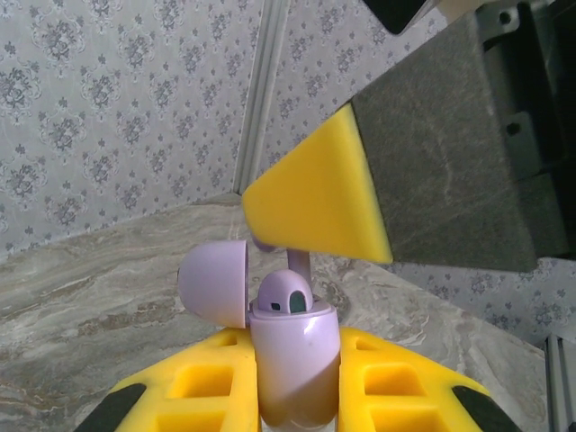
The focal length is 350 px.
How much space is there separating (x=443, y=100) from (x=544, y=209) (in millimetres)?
38

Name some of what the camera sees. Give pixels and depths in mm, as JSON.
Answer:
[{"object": "charging case", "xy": [292, 361], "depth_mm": 71}]

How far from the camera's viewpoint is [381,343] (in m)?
0.08

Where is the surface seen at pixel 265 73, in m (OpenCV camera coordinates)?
(-0.063, -0.329, 0.808)

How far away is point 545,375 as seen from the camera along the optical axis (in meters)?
0.53

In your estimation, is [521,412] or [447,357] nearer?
[521,412]

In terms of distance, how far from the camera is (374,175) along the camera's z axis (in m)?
0.08

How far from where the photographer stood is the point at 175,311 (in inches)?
18.80

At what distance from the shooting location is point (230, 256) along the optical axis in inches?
3.04

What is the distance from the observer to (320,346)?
7.2 cm

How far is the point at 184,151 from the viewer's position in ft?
2.42

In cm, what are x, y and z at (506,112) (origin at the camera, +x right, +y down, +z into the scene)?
(5.4, -2.6, 8.8)

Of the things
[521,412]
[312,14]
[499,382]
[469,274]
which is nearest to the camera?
[521,412]

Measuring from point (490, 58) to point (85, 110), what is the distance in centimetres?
59.3

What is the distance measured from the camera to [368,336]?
0.08 meters

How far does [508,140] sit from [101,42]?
598 mm

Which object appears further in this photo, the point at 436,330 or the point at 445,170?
the point at 436,330
